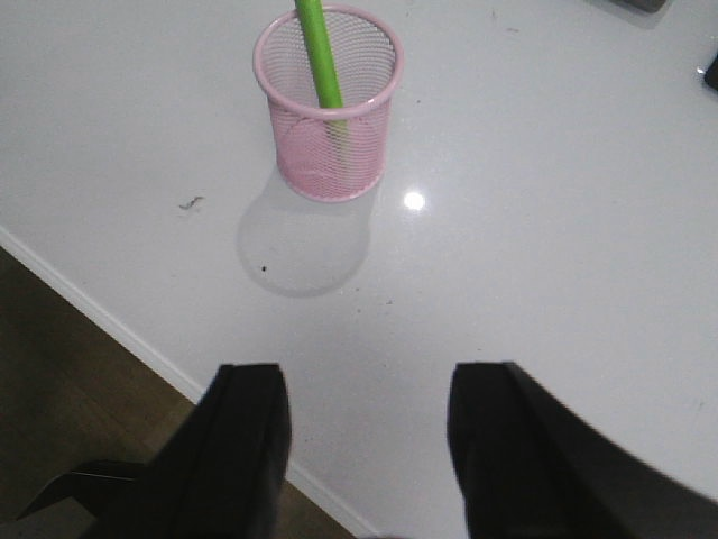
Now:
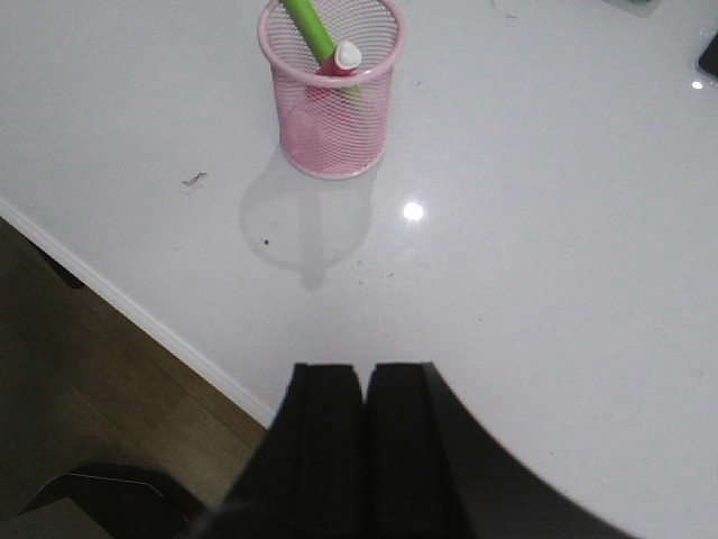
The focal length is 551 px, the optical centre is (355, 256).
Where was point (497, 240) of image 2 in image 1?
[497, 266]
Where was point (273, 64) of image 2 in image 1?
[268, 94]
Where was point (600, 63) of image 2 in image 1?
[603, 78]
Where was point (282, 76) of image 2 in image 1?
[277, 105]
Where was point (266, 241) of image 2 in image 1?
[264, 268]
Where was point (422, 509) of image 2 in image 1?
on the gripper
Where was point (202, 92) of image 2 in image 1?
[198, 111]
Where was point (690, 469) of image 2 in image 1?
hidden
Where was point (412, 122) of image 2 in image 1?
[411, 142]
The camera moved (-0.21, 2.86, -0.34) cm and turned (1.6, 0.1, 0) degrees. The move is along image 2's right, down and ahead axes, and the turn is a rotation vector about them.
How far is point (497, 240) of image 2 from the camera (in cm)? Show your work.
Same point in image 1: (497, 266)
Lens distortion: small
With the camera's turn undone = (497, 266) rotated by (-1.6, -0.1, 0) degrees = (496, 281)
Disparity in y = 281 - 240 = 41 px
Pixels from centre = 281 - 256 = 25 px
Depth = (focal length * move down - pixels from centre * move ahead) / disparity = (551 * 2.86 - 25 * (-0.34)) / 41 = (1575.86 - (-8.5)) / 41 = 1584.36 / 41 = 38.6 cm
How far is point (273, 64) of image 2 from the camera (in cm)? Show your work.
Same point in image 1: (268, 94)
Lens distortion: small
With the camera's turn undone = (268, 94) rotated by (-1.6, -0.1, 0) degrees = (268, 111)
Disparity in y = 111 - 64 = 47 px
Pixels from centre = 111 - 256 = -145 px
Depth = (focal length * move down - pixels from centre * move ahead) / disparity = (551 * 2.86 - (-145) * (-0.34)) / 47 = (1575.86 - 49.3) / 47 = 1526.56 / 47 = 32.5 cm
